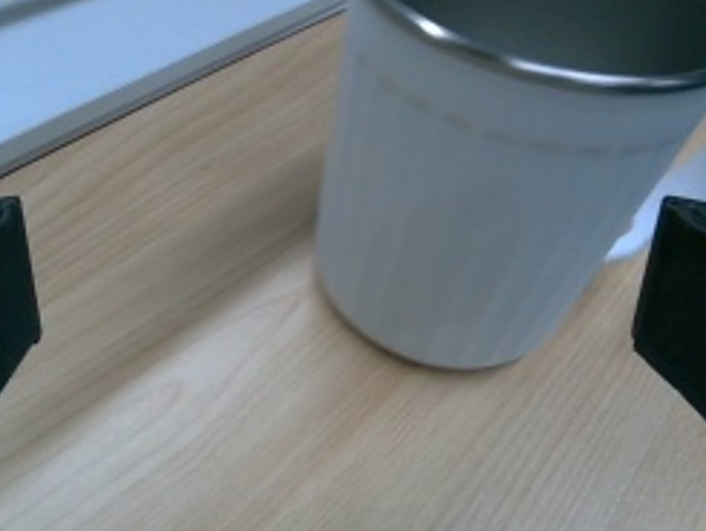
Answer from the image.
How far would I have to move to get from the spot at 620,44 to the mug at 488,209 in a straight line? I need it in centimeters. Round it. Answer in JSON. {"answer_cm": 7}
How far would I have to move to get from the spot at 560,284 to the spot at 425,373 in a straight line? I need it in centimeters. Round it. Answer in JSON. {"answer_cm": 5}
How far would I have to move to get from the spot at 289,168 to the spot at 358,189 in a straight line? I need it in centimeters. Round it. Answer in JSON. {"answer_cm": 9}
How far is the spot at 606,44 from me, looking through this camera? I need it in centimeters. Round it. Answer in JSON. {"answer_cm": 18}
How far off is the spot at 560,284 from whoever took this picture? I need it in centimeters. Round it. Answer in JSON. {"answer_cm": 17}
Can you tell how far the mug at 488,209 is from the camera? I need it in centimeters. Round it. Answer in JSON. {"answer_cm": 14}
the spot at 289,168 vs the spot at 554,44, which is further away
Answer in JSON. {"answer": "spot at 289,168"}
